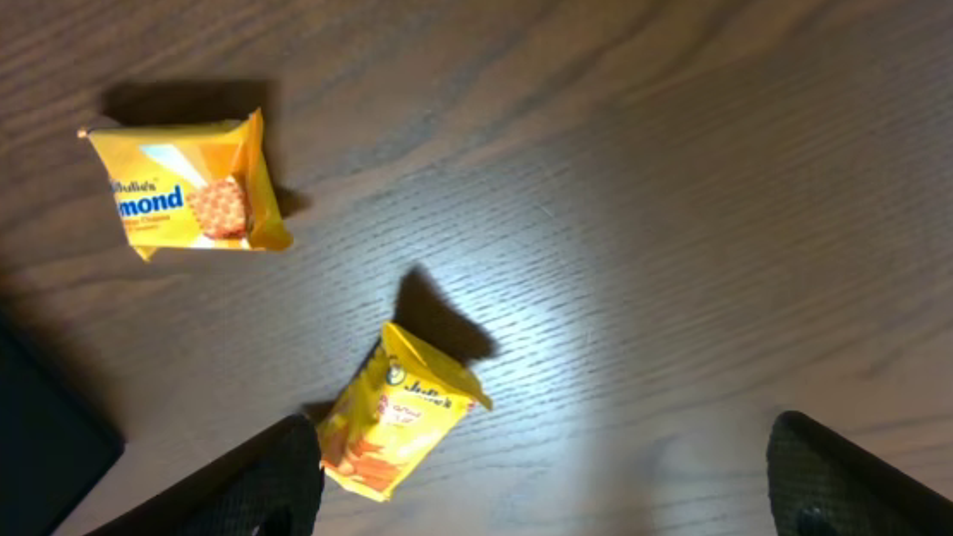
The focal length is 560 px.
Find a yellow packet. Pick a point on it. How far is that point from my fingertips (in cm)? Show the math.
Where the fingertips would meet: at (534, 456), depth ≈ 9.5 cm
Yellow packet: at (191, 186), depth ≈ 21.6 cm
Ahead = object depth − fingertip depth = 21.6 − 9.5 = 12.1 cm
Right of the fingertips ≈ -13.4 cm
Down from the fingertips ≈ -6.0 cm
Straight-line distance = √(ahead² + right² + down²) = √(12.1² + (-13.4)² + (-6.0)²) = 19.0 cm
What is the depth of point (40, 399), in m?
0.281
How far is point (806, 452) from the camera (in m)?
0.082
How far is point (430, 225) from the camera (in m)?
0.250
